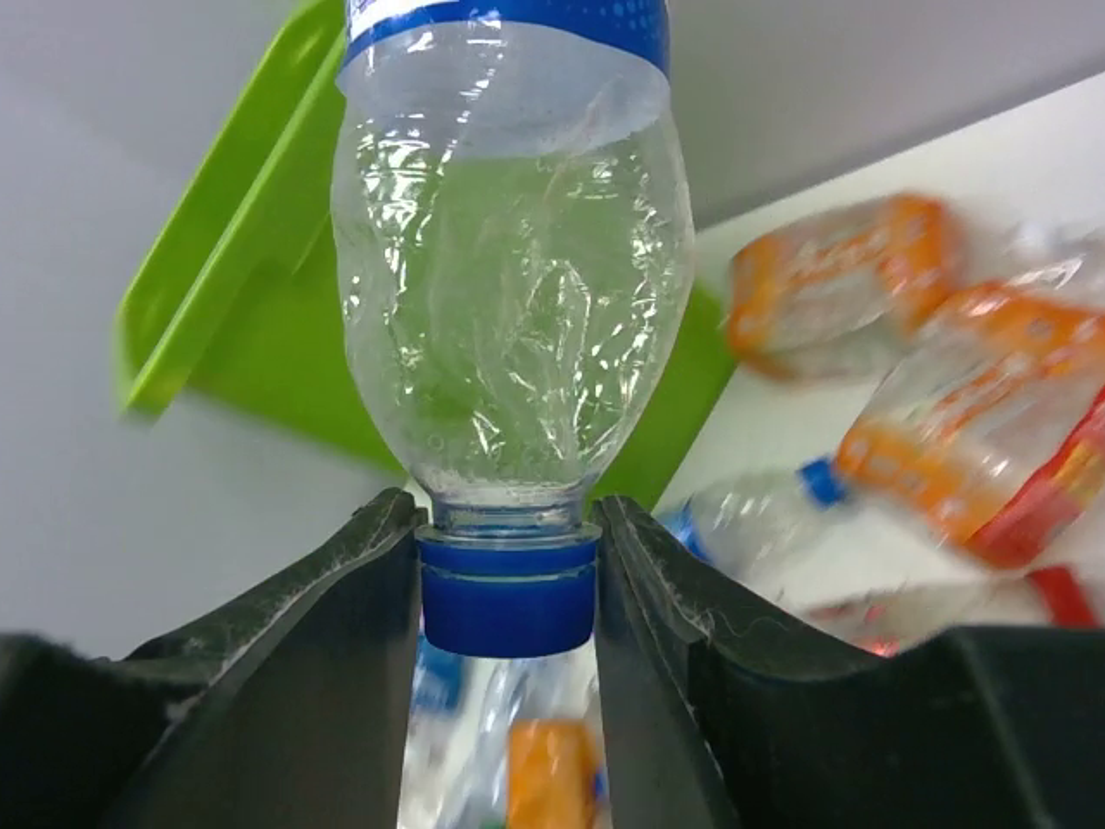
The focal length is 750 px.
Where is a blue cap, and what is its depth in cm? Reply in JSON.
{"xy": [508, 600], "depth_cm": 11.2}
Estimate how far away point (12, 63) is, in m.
0.725
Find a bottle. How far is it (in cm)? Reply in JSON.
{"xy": [513, 228], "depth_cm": 11.0}
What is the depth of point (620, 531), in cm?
11.8
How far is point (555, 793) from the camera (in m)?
0.490
